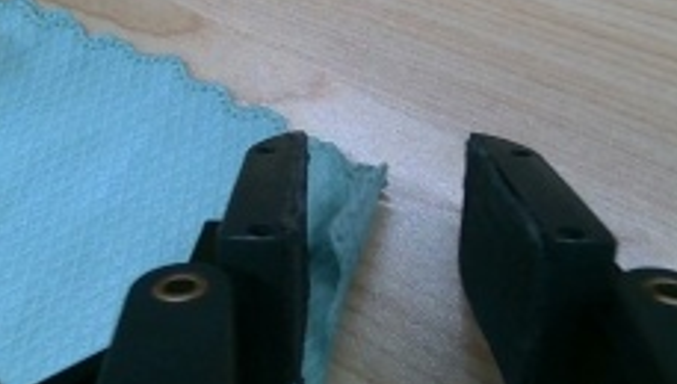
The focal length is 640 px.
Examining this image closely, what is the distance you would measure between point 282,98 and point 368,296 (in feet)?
0.146

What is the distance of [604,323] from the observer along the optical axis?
68mm

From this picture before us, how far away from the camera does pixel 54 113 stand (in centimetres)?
13.5

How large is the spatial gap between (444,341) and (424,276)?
1.1cm

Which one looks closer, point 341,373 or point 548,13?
point 341,373

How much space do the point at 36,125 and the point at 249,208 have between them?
0.079 metres

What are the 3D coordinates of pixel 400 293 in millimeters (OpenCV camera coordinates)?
(11, 17, 110)

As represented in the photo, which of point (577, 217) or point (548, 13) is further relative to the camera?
point (548, 13)

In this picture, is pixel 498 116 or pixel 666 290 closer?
pixel 666 290

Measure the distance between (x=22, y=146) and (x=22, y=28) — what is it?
0.102 feet

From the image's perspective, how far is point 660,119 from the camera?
0.387 ft

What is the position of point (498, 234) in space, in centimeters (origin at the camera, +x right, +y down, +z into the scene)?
(2.0, 0.5, 8.0)

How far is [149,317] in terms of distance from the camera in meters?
0.064

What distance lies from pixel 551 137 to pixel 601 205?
0.015 meters

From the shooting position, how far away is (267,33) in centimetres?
13.7

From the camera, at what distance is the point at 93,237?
0.399 ft

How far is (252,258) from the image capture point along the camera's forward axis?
0.072 meters

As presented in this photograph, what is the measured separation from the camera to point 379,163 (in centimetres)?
12.1

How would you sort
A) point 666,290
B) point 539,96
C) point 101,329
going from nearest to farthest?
point 666,290
point 101,329
point 539,96

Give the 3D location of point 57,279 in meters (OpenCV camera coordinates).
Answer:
(-0.052, 0.016, 0.119)

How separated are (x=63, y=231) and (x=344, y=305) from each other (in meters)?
0.056

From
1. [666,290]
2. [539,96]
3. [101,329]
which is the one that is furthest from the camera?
[539,96]

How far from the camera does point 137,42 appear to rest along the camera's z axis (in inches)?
5.53
